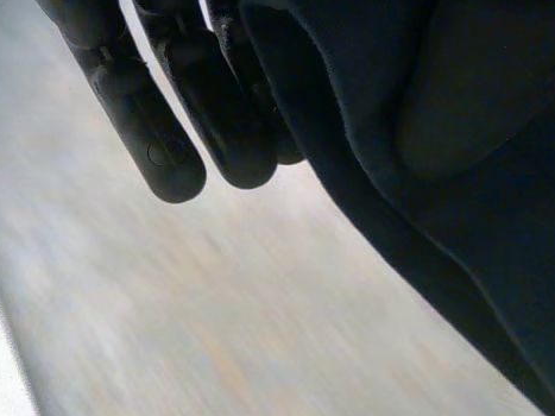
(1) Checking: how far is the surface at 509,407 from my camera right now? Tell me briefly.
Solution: Roughly 42.6 centimeters.
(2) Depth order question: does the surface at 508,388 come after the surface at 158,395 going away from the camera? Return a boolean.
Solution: False
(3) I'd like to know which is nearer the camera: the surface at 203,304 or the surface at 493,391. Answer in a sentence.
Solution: I'd say the surface at 493,391.
